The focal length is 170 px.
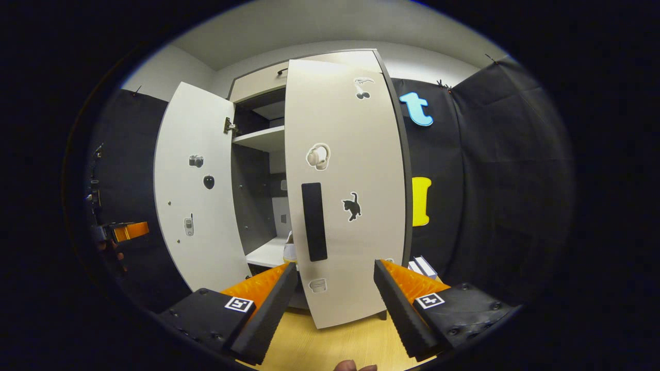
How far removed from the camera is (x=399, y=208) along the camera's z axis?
14.01 inches

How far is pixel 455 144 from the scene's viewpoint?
0.815 m

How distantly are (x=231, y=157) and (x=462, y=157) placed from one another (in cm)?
124.1

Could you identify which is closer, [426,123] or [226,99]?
[226,99]

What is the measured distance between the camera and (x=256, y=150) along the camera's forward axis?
0.611m

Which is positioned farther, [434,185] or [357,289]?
[434,185]

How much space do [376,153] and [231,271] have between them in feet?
1.780

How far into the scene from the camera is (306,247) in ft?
1.067

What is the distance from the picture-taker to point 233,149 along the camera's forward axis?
0.462 m

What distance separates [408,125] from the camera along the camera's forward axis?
846 mm

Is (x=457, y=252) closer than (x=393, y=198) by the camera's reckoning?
No

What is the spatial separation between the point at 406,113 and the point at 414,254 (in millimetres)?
999

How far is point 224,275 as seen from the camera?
334mm

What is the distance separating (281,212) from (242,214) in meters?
0.247

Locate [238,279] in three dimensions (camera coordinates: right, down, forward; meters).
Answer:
(-0.290, 0.320, 0.383)

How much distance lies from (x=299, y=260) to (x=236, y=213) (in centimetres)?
28.7

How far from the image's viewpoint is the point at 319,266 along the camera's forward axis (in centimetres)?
33.4

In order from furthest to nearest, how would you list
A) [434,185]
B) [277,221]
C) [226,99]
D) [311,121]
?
[434,185] → [277,221] → [226,99] → [311,121]

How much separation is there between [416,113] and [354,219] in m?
0.916

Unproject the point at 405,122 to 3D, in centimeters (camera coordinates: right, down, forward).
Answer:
(44.6, -45.4, 84.6)

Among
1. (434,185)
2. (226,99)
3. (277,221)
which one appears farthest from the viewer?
(434,185)

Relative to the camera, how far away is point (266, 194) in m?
0.677

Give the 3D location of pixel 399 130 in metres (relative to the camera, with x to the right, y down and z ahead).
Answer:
(0.164, -0.162, 0.350)
